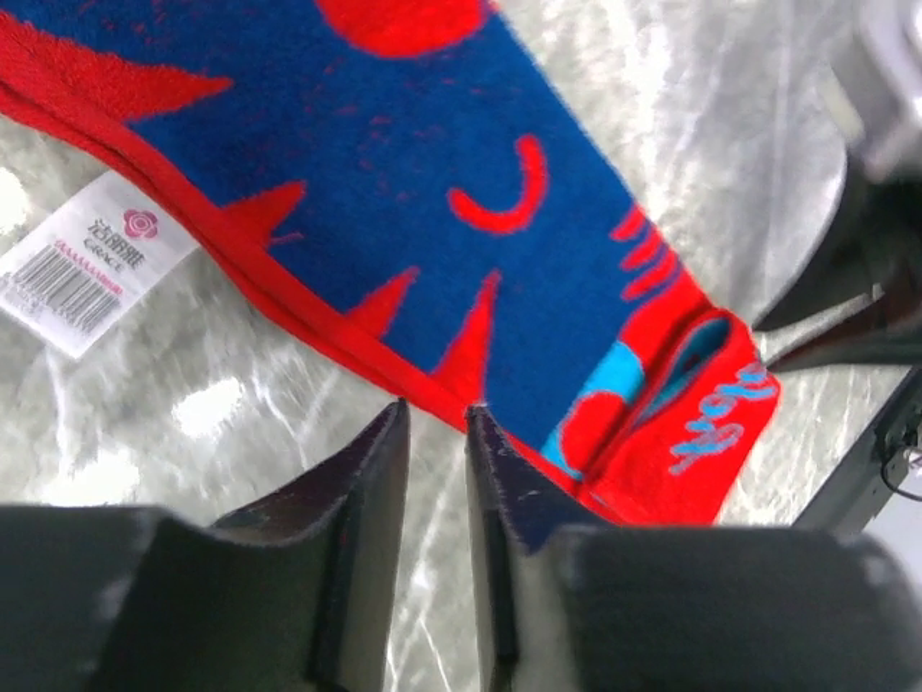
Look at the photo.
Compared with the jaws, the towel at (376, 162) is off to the left.
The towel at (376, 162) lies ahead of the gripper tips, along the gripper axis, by 8.2 cm.
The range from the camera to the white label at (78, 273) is 15.2 cm.
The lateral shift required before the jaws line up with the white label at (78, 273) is 9.8 cm left.
